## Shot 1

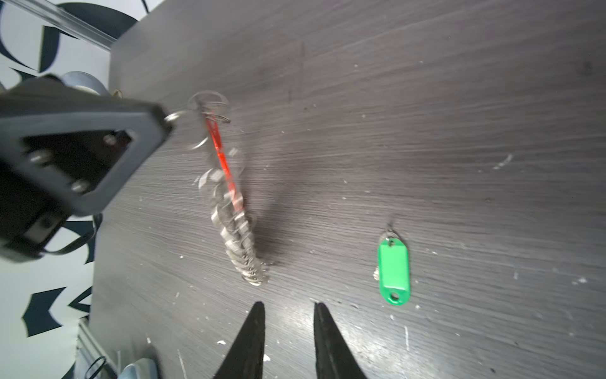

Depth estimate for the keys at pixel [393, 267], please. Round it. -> 17 cm
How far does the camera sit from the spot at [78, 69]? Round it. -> 57 cm
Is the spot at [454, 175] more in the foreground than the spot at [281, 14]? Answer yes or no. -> yes
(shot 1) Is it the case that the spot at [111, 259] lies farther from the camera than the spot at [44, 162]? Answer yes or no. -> yes
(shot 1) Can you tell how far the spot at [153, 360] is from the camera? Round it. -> 37 cm
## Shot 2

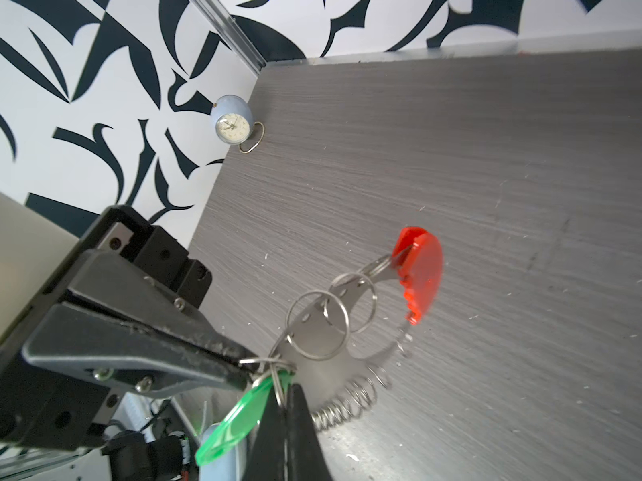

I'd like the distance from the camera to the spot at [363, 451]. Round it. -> 35 cm
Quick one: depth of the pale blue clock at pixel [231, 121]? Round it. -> 53 cm
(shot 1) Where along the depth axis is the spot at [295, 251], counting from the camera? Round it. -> 22 cm
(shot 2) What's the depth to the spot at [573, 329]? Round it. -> 29 cm
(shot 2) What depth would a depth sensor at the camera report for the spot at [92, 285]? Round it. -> 10 cm
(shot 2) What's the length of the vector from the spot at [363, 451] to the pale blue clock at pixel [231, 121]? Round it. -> 56 cm
